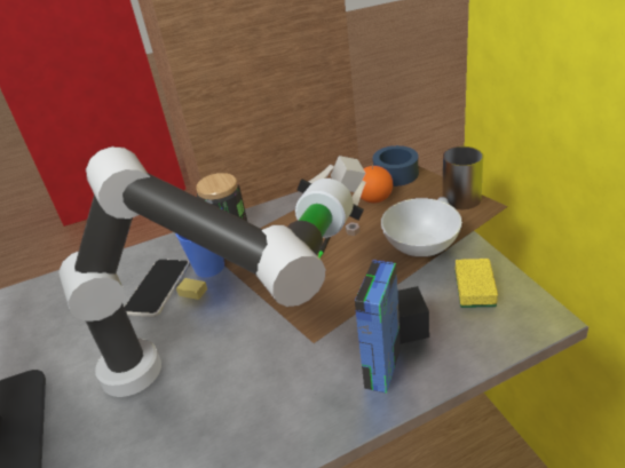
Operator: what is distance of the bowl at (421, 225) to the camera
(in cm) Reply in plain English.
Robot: Estimated at 112.1 cm.
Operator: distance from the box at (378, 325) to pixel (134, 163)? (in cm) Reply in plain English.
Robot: Looks like 38.2 cm.
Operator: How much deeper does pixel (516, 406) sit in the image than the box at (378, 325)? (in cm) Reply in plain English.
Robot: 91.7 cm more distance.
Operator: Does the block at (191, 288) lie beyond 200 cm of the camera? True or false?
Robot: false
